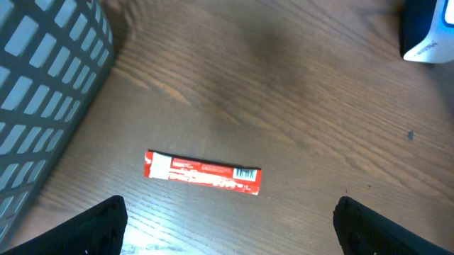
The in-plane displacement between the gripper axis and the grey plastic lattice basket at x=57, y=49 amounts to 6 inches to the left and 2 inches up.
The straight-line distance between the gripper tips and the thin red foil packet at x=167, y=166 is 9 inches.
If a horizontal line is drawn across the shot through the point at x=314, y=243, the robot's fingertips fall above it.
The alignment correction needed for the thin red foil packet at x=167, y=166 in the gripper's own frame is 3 inches to the left and 4 inches down.
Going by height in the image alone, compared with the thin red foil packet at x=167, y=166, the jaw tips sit lower.
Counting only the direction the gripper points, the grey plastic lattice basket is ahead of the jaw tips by 5 inches.
